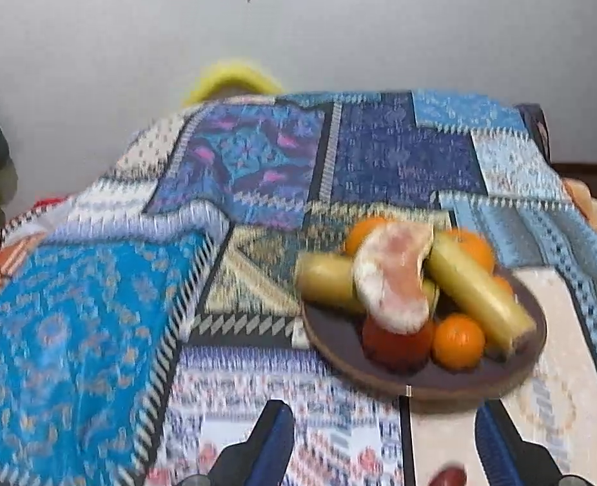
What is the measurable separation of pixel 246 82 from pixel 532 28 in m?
1.097

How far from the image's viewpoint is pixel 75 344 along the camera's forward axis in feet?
0.896

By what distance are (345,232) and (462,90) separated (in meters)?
1.251

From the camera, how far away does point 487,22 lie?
119.3 centimetres

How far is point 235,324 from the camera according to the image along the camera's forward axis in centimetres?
30.8

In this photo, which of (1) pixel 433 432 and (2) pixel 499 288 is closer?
(1) pixel 433 432

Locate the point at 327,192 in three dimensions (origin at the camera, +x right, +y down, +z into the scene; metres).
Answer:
(0.034, -0.061, 0.472)

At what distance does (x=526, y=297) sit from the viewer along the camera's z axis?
0.967 feet

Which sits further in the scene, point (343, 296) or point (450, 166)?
point (450, 166)

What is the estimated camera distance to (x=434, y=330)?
0.833ft

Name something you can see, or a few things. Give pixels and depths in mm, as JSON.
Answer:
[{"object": "peeled pomelo segment", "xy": [394, 276], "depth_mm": 240}, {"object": "dark brown plate", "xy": [450, 384], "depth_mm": 229}, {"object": "small dark red fruit", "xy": [446, 484], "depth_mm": 181}]

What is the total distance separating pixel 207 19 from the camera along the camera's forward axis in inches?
44.19

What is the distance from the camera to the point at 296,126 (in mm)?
569

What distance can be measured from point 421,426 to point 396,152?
0.396m

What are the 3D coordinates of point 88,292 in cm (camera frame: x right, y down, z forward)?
(-18.9, 3.4, 31.4)

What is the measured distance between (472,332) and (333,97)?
0.512m

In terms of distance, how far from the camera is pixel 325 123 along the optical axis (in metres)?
0.587
